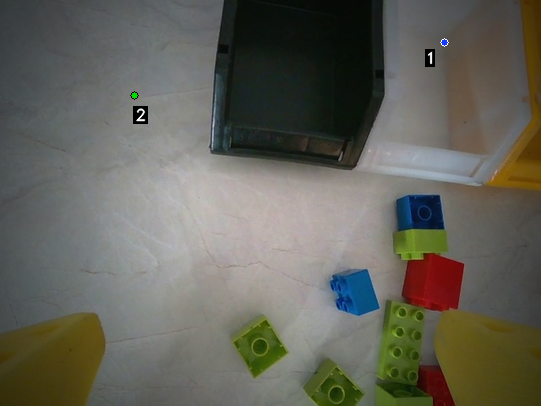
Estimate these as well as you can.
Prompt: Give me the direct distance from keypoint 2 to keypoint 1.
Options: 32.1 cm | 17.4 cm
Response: 32.1 cm

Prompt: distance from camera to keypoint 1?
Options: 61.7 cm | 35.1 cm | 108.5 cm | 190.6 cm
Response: 35.1 cm

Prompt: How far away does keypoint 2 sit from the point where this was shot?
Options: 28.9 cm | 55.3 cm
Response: 28.9 cm

